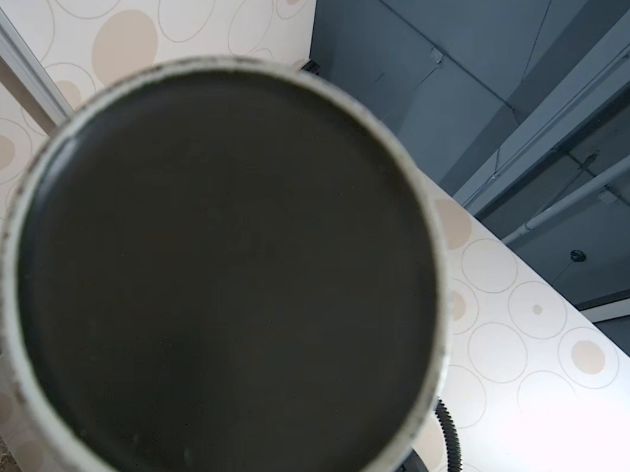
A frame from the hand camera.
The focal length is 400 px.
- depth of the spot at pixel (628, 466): 0.752 metres
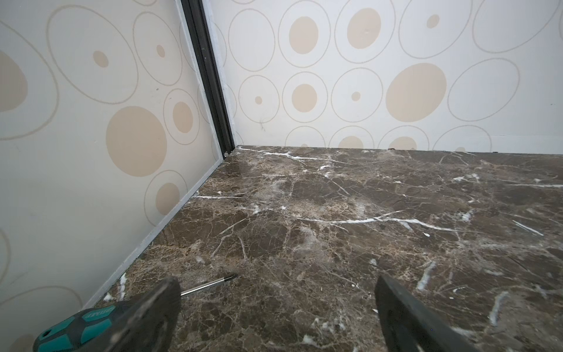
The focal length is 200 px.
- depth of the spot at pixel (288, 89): 0.453 metres
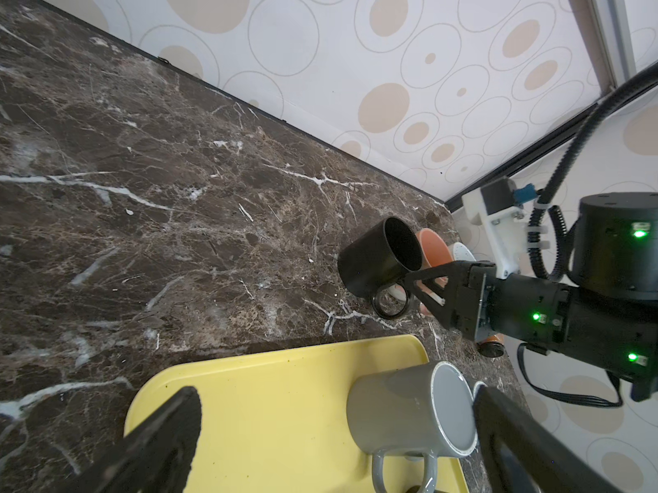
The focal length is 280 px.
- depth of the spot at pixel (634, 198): 0.185 metres
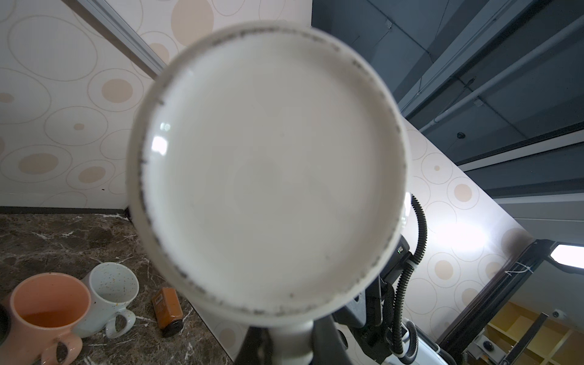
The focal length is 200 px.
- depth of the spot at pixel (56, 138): 0.432 metres
